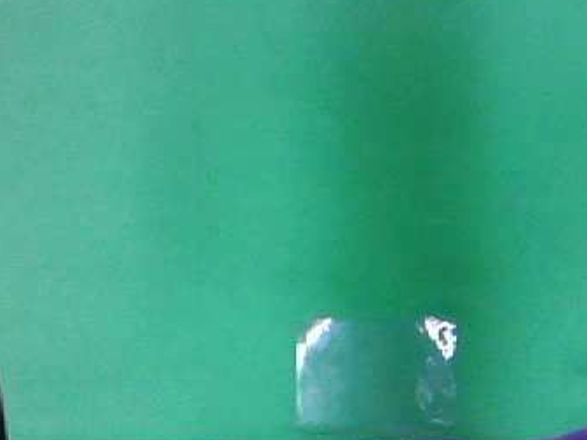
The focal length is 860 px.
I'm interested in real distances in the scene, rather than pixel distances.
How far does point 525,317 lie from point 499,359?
18mm

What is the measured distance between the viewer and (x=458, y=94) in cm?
30.9

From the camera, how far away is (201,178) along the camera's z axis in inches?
12.29

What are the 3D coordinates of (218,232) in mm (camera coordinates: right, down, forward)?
(-27, 4, 314)

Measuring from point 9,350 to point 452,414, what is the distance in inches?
6.38

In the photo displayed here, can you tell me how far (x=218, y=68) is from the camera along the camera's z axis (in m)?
0.309

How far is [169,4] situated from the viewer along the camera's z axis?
1.006ft

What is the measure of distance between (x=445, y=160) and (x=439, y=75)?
0.031 meters

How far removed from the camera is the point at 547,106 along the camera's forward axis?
30.8cm

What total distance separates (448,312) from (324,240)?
0.053m

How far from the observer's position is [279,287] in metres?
0.316

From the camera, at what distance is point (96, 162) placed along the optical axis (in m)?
0.312

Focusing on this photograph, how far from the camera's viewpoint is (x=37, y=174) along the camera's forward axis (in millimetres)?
313

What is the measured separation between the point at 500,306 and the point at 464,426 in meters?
0.047

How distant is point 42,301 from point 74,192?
4.1 cm

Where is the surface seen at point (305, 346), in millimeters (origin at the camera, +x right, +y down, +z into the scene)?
(5, 47, 318)

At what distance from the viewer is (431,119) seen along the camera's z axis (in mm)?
309

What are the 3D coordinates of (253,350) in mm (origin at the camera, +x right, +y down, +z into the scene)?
(-14, 48, 319)
